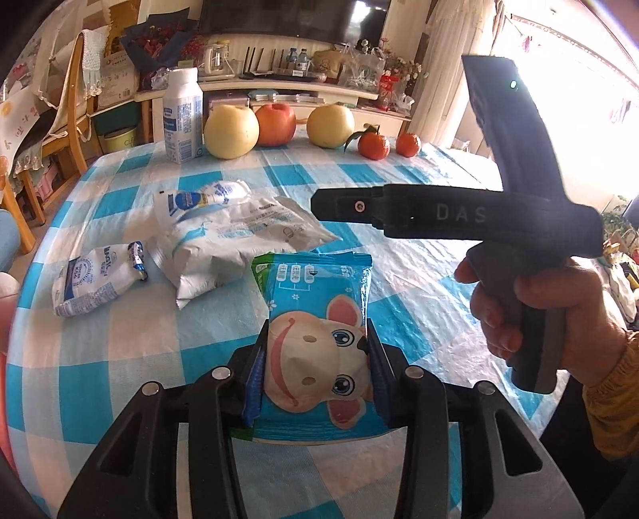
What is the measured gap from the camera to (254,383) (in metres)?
0.08

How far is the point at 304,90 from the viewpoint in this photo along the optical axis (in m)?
1.22

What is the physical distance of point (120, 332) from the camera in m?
0.12

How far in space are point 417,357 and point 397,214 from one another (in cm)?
12.0

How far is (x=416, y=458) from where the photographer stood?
4.1cm

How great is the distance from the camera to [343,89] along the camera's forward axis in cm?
122.8

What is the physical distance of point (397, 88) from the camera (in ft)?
4.44

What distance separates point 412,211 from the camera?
3.22 inches

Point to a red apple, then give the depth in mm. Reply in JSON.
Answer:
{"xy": [276, 124], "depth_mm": 319}

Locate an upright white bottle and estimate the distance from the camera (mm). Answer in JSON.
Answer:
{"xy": [184, 116], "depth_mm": 238}

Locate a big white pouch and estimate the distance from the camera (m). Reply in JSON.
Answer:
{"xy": [240, 244], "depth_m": 0.166}

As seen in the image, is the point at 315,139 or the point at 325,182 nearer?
the point at 325,182

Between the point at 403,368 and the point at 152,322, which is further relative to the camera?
the point at 152,322

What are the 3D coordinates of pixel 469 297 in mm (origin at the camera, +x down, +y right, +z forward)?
(32, 145, 209)

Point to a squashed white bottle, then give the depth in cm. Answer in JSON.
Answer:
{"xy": [208, 196], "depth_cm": 18.9}

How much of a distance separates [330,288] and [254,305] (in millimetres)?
63

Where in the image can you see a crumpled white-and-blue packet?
(94, 280)

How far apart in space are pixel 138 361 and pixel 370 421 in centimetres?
13.9

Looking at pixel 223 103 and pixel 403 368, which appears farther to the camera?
pixel 223 103

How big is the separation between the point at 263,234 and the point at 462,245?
0.23 meters

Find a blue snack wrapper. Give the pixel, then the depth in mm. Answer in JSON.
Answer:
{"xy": [320, 319], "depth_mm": 116}

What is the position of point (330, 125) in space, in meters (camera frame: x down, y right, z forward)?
(-0.222, 0.015, 0.350)

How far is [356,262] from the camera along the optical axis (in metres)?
0.15
